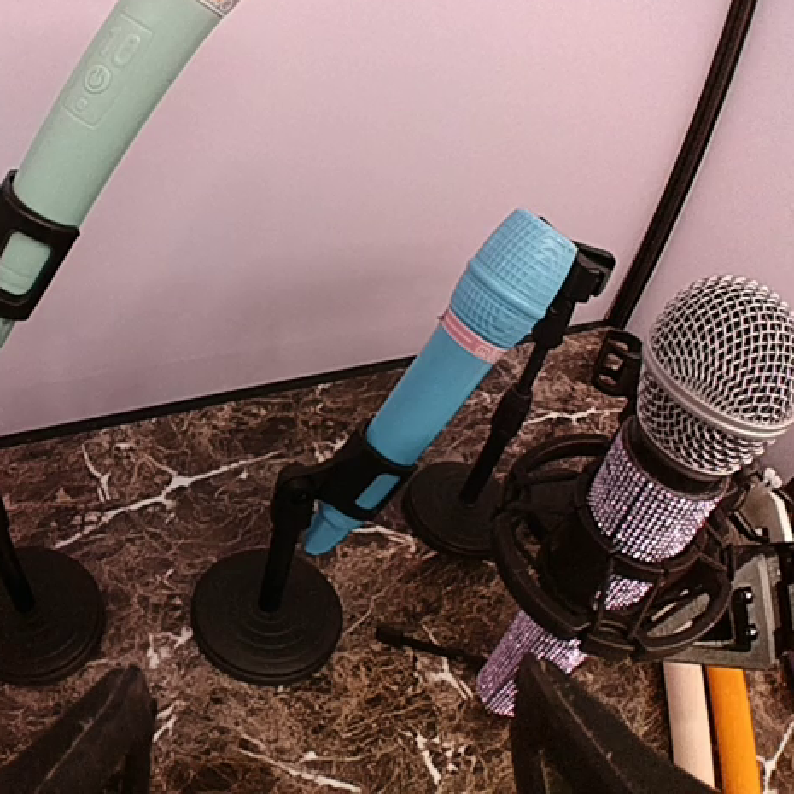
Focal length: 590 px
[request] Which way does the sparkly microphone at x=726, y=371 slide in the picture if it's pulled toward the blue microphone at x=509, y=286, right or left?
A. left
B. right
[reply] A
[request] In a 1x2 grid whose cells are indexed by decreasing x, which cell contains the sparkly microphone at x=726, y=371, column 0 or column 1?
A. column 0
B. column 1
[reply] A
[request] If the gripper moved a little to the right in this view, would it get closer to the blue microphone at x=509, y=286?
A. no
B. yes
[reply] B
[request] If the photo were flipped horizontally, which side would the black tripod stand at x=31, y=610 be on, left or right?
A. right
B. left
[reply] A
